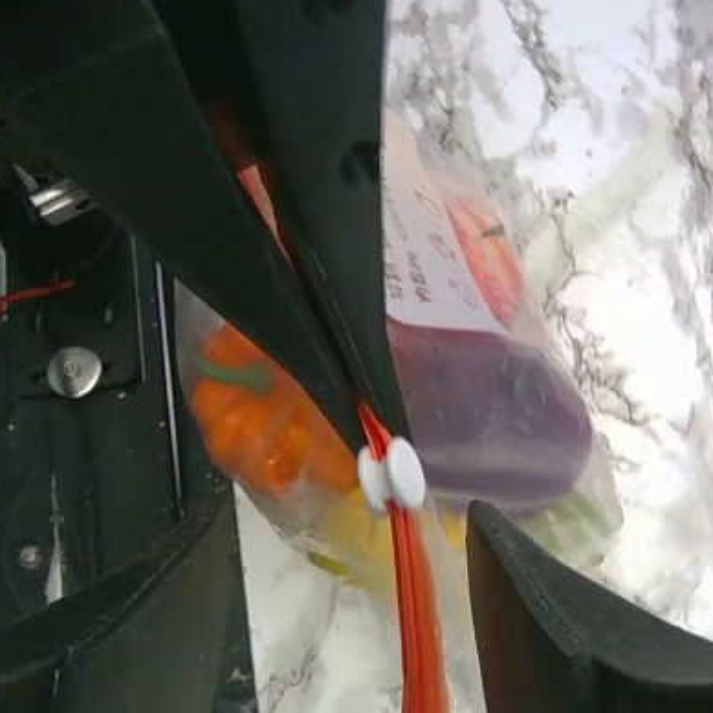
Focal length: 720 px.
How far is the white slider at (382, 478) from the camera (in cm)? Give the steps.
Real span: about 1.4 cm
Edge pixels: (359, 483), (422, 470)
Span in pixels = sqrt((422 - 359)^2 + (483 - 470)^2) = 64 px
Depth = focal length * real span / span in pixels = 720 * 1.4 / 64 = 15.7 cm
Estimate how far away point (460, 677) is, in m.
0.360
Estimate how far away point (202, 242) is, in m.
0.118
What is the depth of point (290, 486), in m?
0.262
